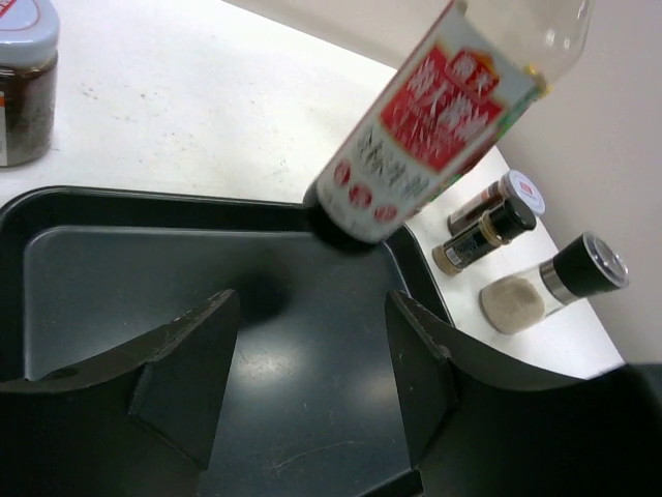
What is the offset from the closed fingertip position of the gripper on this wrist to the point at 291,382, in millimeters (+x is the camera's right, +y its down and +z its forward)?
(-18, 74, 137)

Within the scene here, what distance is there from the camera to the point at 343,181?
206mm

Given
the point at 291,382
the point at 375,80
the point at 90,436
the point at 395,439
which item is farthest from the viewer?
the point at 375,80

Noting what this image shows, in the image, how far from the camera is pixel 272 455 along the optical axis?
0.834ft

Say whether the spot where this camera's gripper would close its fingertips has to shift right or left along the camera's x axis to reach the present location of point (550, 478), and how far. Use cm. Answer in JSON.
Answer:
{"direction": "right", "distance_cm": 3.1}

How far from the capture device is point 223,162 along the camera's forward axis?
35.9cm

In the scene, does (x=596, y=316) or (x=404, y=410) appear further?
(x=596, y=316)

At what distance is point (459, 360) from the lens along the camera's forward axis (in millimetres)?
80

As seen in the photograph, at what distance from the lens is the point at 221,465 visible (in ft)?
0.773

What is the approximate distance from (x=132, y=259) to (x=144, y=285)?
0.79 inches

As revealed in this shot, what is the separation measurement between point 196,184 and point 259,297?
0.352 feet

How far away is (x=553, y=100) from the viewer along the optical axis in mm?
731

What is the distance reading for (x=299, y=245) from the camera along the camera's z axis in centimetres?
35.7

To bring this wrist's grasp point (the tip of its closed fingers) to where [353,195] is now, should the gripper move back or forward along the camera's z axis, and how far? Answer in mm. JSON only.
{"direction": "forward", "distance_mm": 56}

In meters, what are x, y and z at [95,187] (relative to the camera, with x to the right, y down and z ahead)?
(-0.145, -0.042, 0.254)

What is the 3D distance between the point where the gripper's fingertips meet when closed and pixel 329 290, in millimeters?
201

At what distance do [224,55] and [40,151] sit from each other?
244 millimetres

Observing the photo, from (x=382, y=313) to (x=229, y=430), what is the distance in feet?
0.573

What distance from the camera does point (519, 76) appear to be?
0.181 meters

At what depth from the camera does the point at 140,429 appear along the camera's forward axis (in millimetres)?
75

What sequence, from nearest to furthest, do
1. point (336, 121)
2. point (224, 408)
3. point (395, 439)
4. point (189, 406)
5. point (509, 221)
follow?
point (189, 406)
point (224, 408)
point (395, 439)
point (509, 221)
point (336, 121)

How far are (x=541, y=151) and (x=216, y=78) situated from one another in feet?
2.034

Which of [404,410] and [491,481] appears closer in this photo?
[491,481]

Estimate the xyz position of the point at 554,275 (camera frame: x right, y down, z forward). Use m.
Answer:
(0.234, 0.022, 0.404)

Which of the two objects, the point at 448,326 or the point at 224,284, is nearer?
the point at 448,326

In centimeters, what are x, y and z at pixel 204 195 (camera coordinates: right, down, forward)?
(-9.7, -4.8, 32.9)

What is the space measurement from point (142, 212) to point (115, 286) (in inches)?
2.13
